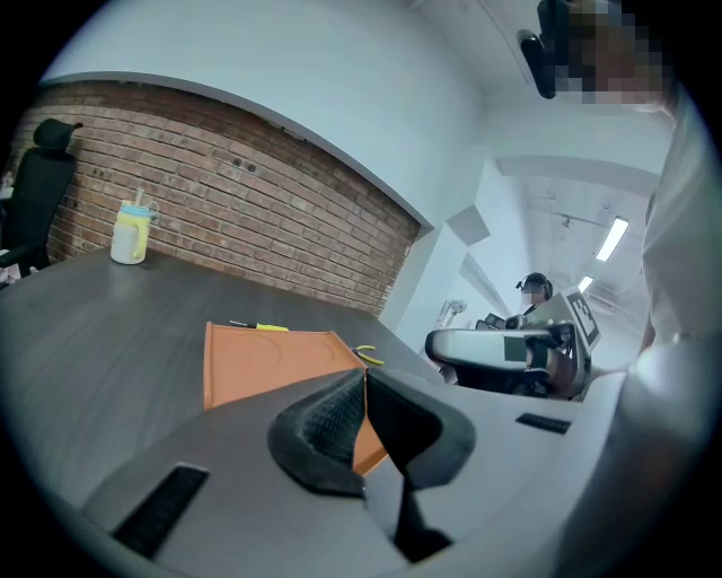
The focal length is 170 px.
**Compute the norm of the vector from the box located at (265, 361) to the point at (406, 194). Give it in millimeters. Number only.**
984

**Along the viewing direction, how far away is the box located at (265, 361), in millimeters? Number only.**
207

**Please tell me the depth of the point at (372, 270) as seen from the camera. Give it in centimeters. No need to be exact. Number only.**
108

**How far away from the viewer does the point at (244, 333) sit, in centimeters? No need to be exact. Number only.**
23

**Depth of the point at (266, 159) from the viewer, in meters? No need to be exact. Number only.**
0.59

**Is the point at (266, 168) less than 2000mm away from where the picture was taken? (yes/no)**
Yes

